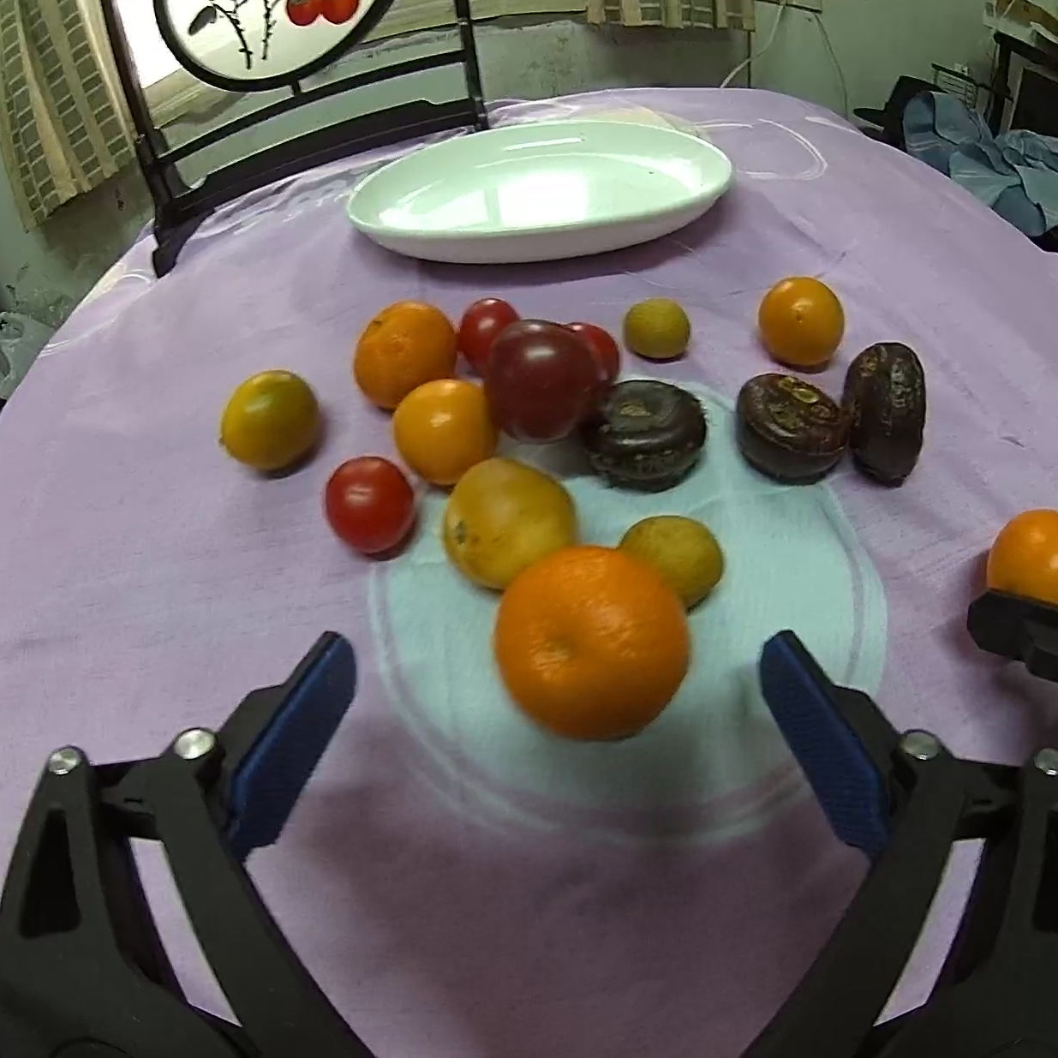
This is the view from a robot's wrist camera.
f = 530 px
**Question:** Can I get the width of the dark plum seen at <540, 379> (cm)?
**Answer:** Around 3.6 centimetres

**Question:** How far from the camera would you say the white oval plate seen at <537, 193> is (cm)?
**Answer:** Around 32.6 centimetres

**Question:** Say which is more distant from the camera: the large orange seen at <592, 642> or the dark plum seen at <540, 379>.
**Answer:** The dark plum

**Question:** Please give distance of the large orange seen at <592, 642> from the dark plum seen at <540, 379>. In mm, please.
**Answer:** Around 75 millimetres

